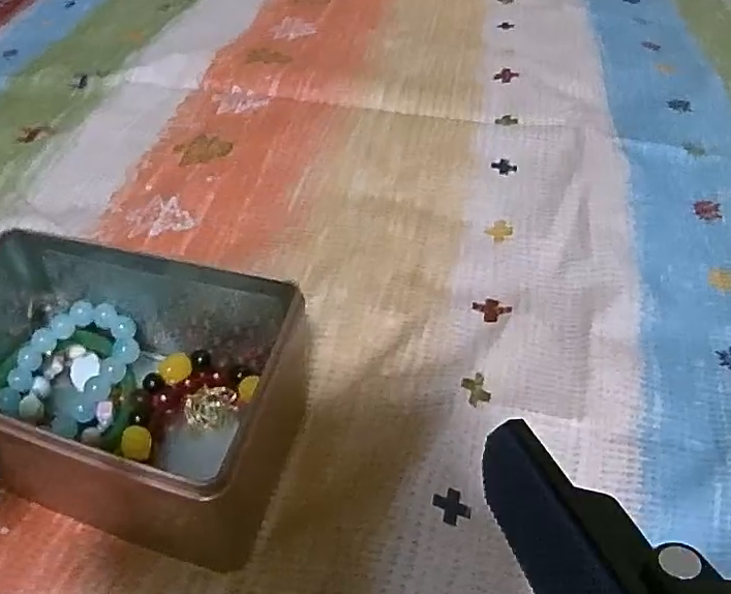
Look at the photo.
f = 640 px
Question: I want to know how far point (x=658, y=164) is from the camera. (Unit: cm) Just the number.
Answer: 39.1

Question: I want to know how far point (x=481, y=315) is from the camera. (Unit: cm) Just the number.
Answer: 30.9

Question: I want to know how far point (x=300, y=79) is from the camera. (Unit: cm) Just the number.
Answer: 46.0

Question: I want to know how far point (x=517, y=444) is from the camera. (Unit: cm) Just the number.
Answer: 10.9

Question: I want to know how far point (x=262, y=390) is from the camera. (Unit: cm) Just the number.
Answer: 20.4

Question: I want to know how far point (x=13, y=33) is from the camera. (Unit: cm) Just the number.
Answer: 54.4

